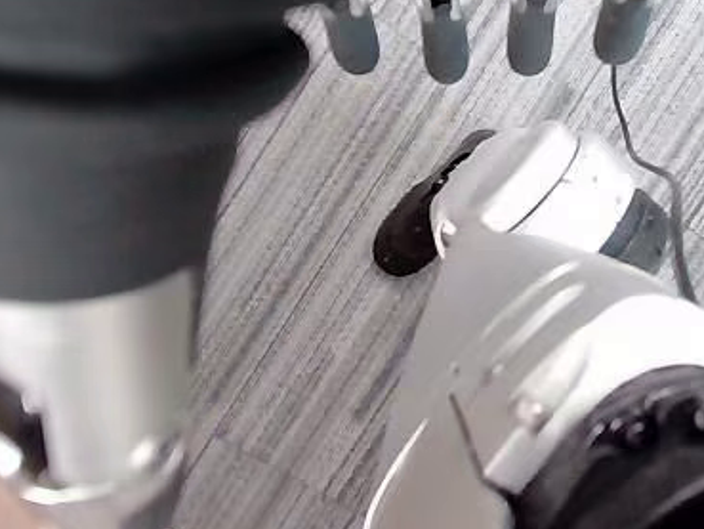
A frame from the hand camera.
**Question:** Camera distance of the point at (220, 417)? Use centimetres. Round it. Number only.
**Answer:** 60

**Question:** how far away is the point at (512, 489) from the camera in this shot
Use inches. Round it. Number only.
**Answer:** 4

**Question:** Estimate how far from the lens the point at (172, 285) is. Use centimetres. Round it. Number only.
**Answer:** 7

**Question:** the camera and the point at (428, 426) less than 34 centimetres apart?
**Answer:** yes

